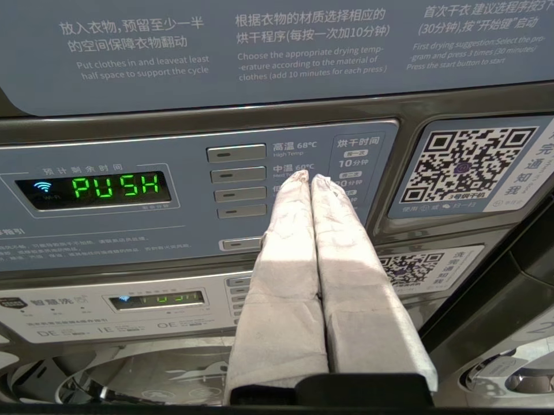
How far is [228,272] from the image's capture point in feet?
0.90

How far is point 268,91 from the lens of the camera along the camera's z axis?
16.1cm

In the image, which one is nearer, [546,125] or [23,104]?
[23,104]

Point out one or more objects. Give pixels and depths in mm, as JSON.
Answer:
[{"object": "panel display", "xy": [116, 187], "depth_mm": 190}]

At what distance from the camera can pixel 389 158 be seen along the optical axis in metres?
0.20

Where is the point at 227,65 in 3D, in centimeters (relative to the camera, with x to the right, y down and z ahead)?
(-1.9, -5.5, 14.8)

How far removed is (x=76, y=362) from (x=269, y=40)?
0.46m

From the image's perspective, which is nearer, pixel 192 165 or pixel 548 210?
pixel 192 165

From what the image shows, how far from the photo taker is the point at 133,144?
170 millimetres

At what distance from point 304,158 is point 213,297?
0.540 feet

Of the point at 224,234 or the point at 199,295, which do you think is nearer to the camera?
the point at 224,234

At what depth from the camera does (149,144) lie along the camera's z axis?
0.17m

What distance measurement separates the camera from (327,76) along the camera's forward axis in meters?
0.16

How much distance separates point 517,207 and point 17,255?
334 mm

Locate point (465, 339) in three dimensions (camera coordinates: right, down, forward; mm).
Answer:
(287, 200, 572)

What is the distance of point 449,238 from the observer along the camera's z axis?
29.5 cm

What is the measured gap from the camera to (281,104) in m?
0.17

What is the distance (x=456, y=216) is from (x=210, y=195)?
175 mm
